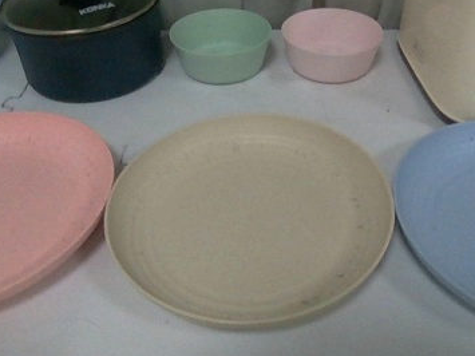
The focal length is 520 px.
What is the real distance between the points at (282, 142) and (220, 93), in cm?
11.4
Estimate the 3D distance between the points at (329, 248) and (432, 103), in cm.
23.0
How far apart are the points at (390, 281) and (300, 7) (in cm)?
39.6
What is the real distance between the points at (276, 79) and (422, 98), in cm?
16.9
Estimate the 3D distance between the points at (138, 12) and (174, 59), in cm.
8.3
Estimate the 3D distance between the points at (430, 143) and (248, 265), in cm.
20.9
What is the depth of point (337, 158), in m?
0.466
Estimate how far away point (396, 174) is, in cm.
43.8
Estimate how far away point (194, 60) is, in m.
0.633
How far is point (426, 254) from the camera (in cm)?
38.6
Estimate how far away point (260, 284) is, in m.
0.368
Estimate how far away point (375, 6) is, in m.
0.684
